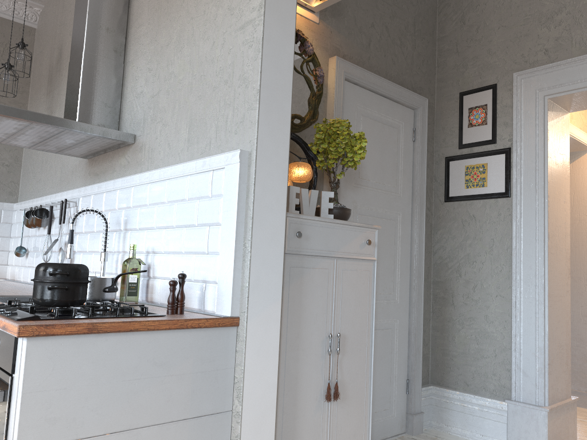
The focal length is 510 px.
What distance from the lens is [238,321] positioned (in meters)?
1.98

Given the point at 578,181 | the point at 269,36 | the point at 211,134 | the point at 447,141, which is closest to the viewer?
the point at 269,36

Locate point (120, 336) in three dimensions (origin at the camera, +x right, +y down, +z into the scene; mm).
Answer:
(-639, 381, 1665)

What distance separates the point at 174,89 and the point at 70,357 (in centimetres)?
148

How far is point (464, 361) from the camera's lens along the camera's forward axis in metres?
3.42

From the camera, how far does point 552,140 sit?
322 centimetres

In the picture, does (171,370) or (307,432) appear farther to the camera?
(307,432)

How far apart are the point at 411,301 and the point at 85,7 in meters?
2.72

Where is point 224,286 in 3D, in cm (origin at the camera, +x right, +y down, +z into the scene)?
(-36, 26, 201)

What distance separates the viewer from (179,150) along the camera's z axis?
2472mm

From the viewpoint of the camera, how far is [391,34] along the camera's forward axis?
3.44m

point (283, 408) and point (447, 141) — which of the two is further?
point (447, 141)

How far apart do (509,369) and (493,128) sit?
1577 millimetres

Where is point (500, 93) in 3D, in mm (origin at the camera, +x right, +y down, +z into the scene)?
(1246, -852, 3424)

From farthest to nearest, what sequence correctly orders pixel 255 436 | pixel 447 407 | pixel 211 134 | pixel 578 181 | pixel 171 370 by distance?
1. pixel 578 181
2. pixel 447 407
3. pixel 211 134
4. pixel 255 436
5. pixel 171 370

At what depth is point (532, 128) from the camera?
3.22m

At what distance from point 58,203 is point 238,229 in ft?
7.04

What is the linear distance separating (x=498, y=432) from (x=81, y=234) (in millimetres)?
2910

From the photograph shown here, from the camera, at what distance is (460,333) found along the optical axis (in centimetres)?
346

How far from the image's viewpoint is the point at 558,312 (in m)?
3.17

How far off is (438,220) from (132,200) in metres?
2.10

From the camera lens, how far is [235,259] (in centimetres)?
199

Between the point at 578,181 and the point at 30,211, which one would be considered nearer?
the point at 30,211
